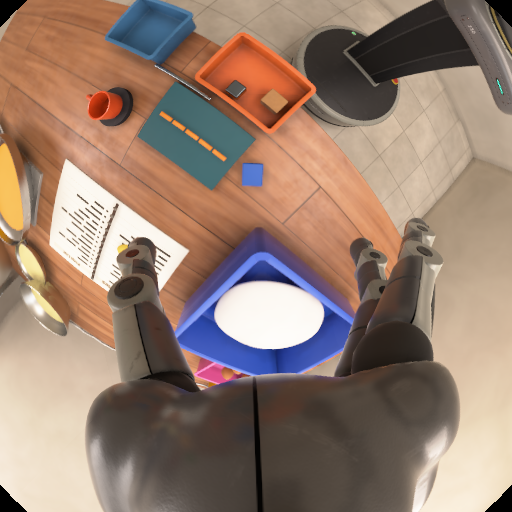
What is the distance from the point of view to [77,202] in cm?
45.4

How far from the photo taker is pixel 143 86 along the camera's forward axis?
32.1 centimetres

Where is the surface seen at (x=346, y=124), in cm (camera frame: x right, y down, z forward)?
(47.3, -68.7, 85.7)

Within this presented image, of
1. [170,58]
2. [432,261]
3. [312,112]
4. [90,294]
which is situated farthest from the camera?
[312,112]

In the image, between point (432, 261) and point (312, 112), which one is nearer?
point (432, 261)

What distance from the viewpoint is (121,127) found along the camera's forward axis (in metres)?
0.37

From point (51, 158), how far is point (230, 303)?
75.0cm

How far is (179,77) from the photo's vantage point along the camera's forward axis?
31.6cm

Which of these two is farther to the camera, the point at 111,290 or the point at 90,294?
the point at 90,294

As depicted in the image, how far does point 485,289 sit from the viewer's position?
66.6 cm

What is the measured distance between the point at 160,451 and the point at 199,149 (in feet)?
1.61

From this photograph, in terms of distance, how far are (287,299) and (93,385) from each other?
1337mm

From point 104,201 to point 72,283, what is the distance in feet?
1.56

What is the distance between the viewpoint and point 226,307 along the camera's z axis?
0.57 meters

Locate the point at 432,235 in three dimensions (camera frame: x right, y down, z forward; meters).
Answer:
(0.110, -0.013, 0.096)

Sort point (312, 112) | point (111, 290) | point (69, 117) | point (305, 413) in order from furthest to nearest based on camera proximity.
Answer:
point (312, 112)
point (69, 117)
point (111, 290)
point (305, 413)

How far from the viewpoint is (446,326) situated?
2.651ft

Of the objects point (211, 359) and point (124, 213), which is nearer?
point (124, 213)

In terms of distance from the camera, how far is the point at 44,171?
38.3 cm

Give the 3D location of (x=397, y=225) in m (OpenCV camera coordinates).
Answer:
(1.143, -0.246, 1.389)

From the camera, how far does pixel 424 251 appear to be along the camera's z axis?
0.08 meters

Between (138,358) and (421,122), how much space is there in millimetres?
1827

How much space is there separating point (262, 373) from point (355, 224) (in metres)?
0.61
